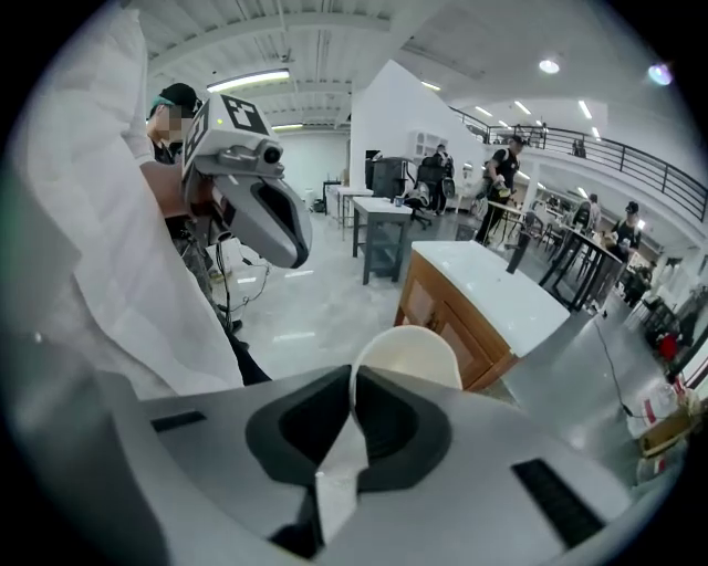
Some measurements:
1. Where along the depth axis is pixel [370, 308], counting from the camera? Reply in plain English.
1.48 metres from the camera.
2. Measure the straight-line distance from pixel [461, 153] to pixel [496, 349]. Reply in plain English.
It's about 5.55 metres.
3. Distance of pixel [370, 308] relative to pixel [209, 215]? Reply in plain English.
~1.42 metres
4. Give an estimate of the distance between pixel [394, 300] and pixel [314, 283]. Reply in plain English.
They're about 0.84 metres apart.
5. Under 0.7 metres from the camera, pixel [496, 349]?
yep
